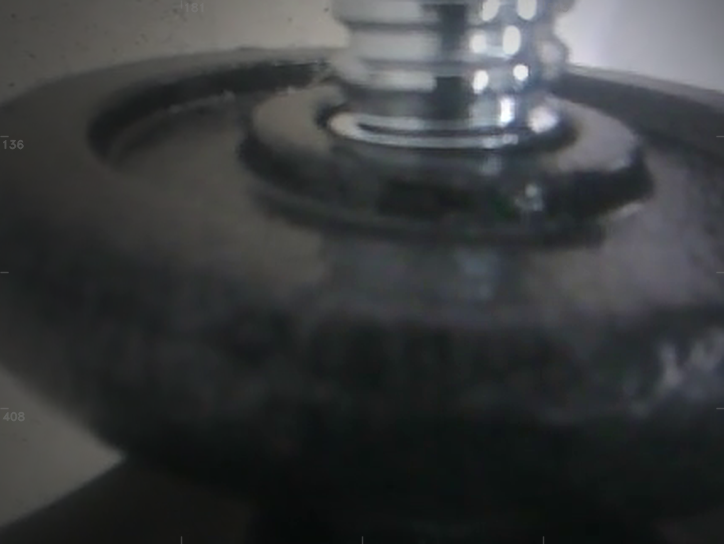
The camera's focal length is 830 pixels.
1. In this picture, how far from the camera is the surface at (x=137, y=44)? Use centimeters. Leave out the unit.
24.1
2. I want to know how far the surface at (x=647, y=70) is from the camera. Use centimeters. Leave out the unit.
20.8
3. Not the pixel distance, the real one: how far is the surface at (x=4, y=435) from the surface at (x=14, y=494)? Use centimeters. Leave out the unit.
1.5
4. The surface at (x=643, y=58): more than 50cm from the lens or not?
No
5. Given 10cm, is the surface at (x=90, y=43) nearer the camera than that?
No
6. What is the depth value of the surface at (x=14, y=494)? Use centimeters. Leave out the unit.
22.7
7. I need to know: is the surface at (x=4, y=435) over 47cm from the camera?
No
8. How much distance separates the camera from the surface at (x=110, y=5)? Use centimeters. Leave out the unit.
24.5
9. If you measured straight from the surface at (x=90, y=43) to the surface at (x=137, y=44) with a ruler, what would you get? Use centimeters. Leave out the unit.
1.5
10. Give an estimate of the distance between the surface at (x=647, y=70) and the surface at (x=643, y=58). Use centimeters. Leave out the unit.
0.4
